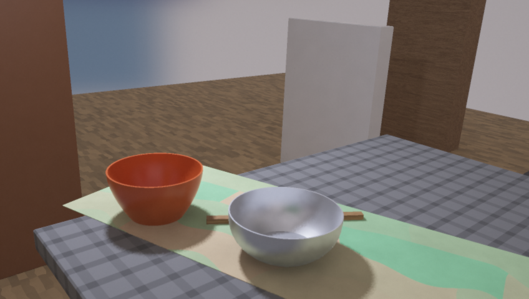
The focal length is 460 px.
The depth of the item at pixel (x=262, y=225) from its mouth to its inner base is 49 mm.
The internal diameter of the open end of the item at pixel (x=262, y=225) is 129 mm.
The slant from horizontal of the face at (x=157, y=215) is 63°.
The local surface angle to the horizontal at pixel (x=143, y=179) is 66°.
